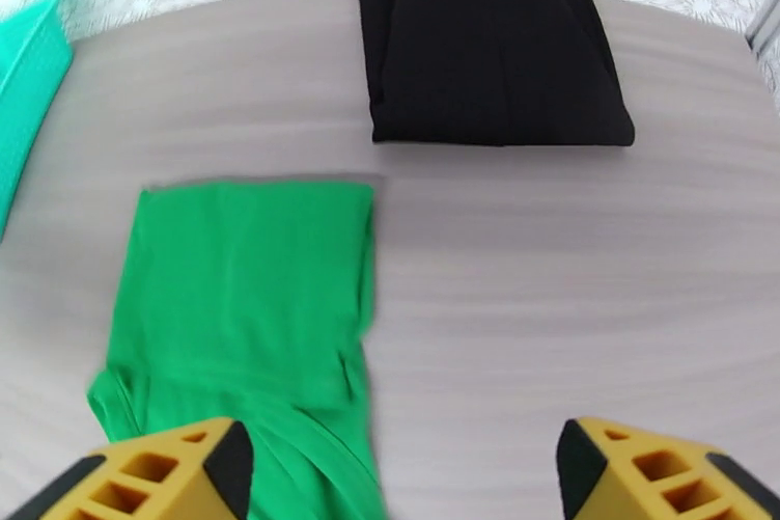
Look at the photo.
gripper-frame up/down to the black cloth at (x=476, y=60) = up by 2.2 in
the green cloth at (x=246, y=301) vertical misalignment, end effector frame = down by 3.8 in
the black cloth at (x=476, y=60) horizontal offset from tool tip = right by 2.0 in
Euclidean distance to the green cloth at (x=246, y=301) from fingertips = 9.4 in
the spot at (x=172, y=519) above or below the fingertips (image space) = below
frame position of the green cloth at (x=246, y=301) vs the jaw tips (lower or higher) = higher
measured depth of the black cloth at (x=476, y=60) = 12.6 in
